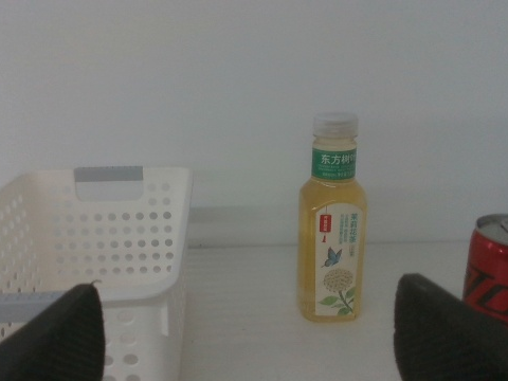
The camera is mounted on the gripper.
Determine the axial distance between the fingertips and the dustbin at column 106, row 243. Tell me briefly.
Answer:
Approximately 37.0 centimetres.
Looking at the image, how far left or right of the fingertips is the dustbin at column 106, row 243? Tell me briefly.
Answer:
Probably 14.4 centimetres to the left.
